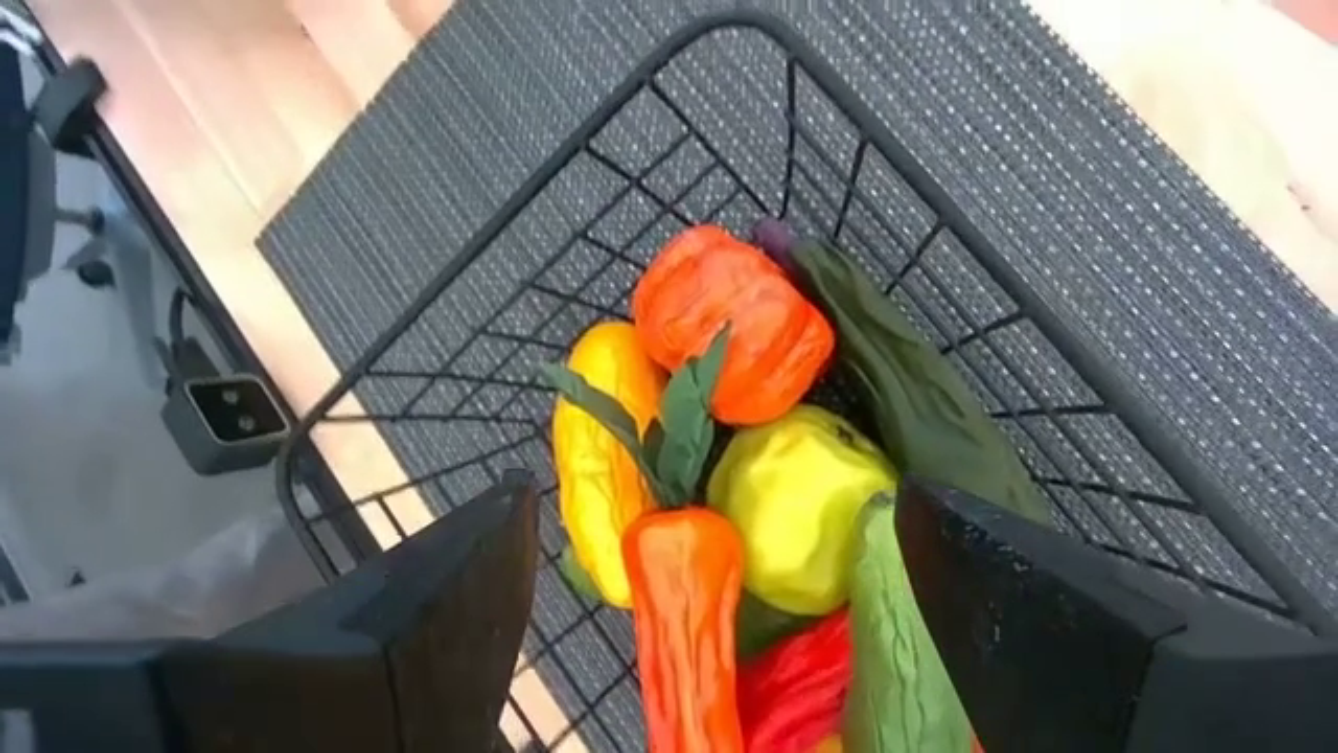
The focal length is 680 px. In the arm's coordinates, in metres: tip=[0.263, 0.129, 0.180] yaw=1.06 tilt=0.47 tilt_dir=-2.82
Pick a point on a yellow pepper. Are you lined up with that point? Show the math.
Yellow pepper: pixel (801, 471)
Spot straight below the gripper: (836, 413)
Error right in the image: about -0.009 m
Error up in the image: about -0.017 m
Image right, in the arm's axes = (cos(yaw), sin(yaw)) = (cos(1.06), sin(1.06)) = (0.489, 0.872)
Image up, in the arm's axes = (-sin(yaw), cos(yaw)) = (-0.872, 0.489)
Move = error right * image right + error up * image up = -0.009 * (0.489, 0.872) + (-0.017) * (-0.872, 0.489) = (0.010, -0.016) m
Target = tip + move = (0.263, 0.129) + (0.010, -0.016) = (0.273, 0.113) m
Length of the move = sqrt(0.010^2 + (-0.016)^2) = 0.019 m
Lined up (within 0.02 m)? 0.019 < 0.02, so yes
